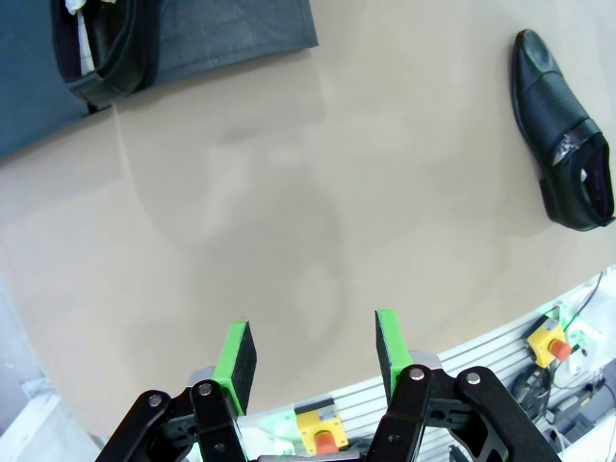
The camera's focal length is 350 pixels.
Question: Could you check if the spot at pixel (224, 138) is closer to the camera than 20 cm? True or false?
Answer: False.

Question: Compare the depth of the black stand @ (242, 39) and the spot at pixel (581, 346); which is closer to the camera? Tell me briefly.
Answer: I'd say the black stand @ (242, 39).

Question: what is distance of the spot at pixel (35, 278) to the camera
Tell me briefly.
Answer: Its depth is about 34.6 cm.

